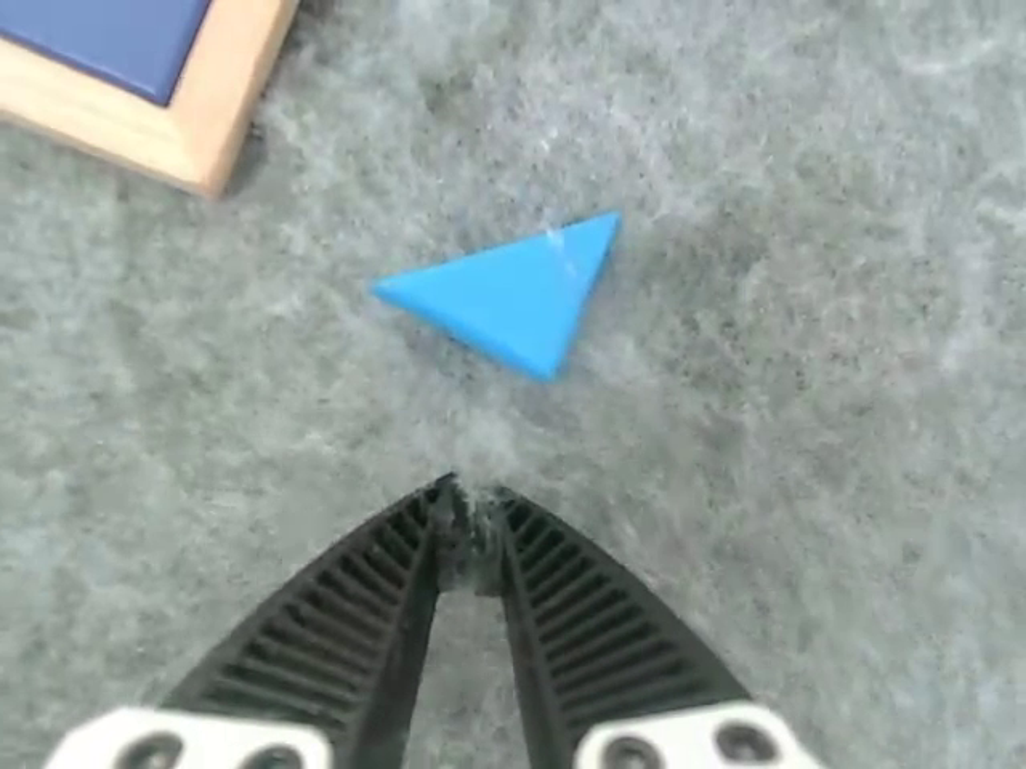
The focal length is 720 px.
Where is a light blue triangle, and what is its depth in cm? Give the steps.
Position in the image: (510, 292)
Edges: (495, 246), (532, 375)
Span in pixels = √((532 - 495)² + (375 - 246)²) = 134 px
Real span ≈ 2.3 cm
Depth = focal length · real span / span in pixels = 720 · 2.3 / 134 = 12.4 cm
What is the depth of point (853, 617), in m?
0.152
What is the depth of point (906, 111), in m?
0.155
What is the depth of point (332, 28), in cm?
12.8
